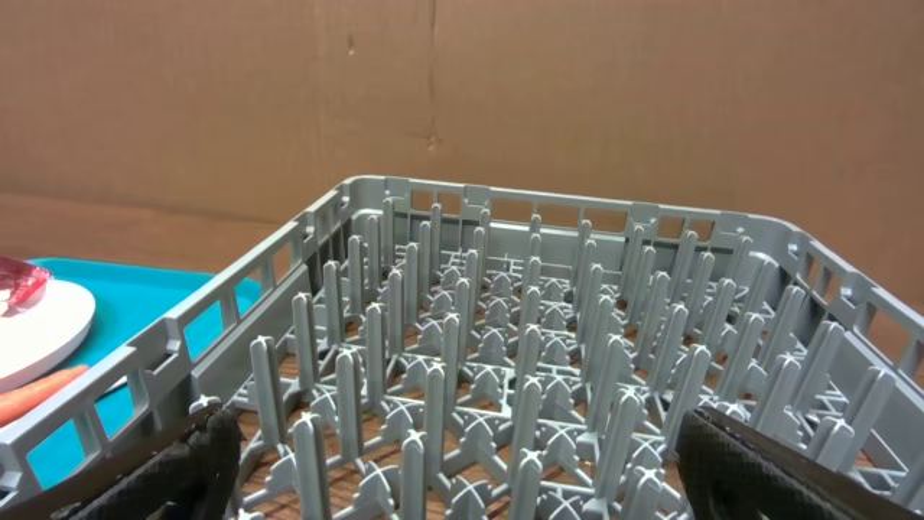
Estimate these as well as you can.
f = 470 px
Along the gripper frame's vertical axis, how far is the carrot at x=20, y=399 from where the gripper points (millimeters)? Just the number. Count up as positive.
-146
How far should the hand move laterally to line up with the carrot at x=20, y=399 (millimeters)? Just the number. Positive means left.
+296
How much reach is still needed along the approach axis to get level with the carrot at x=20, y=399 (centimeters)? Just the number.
17.2
